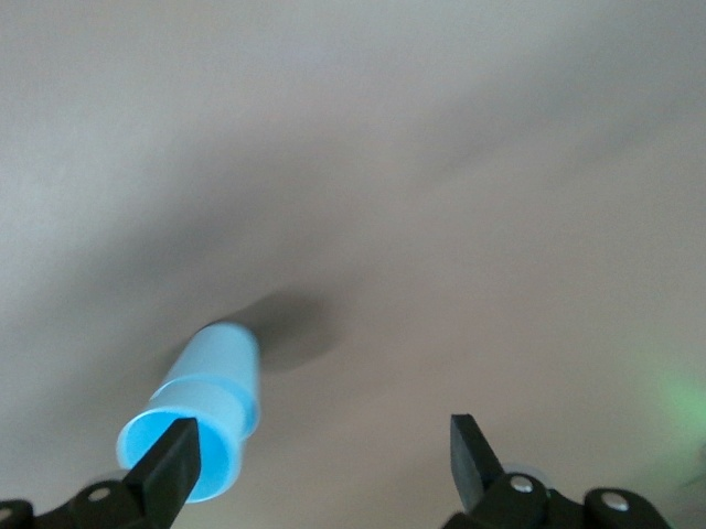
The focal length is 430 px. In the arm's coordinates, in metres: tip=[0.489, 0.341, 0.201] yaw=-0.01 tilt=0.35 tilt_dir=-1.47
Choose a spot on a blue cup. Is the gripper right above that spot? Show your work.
Blue cup: at (212, 386)
Where the gripper would land: (329, 230)
Offset right in the picture ≈ -0.073 m
Offset up in the picture ≈ -0.056 m
Picture right, in the arm's axes = (cos(yaw), sin(yaw)) = (cos(-0.01), sin(-0.01)) = (1.000, -0.010)
Picture up, in the arm's axes = (-sin(yaw), cos(yaw)) = (0.010, 1.000)
Move = offset right × picture right + offset up × picture up = -0.073 × (1.000, -0.010) + (-0.056) × (0.010, 1.000) = (-0.074, -0.055) m
Target = tip + move = (0.489, 0.341) + (-0.074, -0.055) = (0.415, 0.286) m
Length of the move = √((-0.074)² + (-0.055)²) = 0.092 m
Lined up (within 0.02 m)? 0.092 ≥ 0.02, so no
